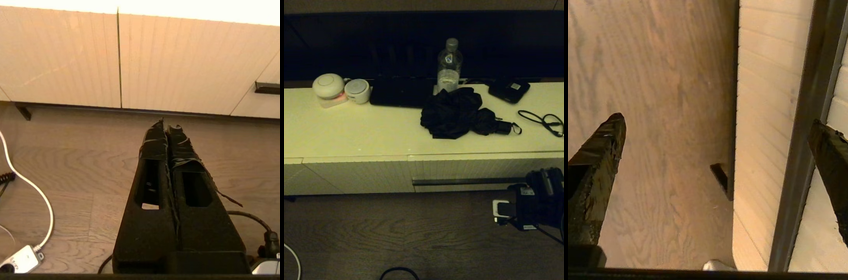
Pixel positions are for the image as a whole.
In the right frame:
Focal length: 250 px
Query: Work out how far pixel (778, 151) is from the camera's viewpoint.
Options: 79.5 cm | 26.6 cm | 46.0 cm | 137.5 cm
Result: 26.6 cm
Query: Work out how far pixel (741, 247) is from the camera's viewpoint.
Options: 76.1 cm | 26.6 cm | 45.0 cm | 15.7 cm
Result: 45.0 cm
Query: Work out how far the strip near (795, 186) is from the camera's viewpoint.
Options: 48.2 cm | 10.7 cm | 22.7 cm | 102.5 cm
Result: 22.7 cm
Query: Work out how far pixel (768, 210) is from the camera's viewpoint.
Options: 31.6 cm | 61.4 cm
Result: 31.6 cm
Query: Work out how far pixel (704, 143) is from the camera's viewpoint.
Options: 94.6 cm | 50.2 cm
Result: 50.2 cm
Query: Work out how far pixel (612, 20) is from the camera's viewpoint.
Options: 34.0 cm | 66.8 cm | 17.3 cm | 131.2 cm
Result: 34.0 cm
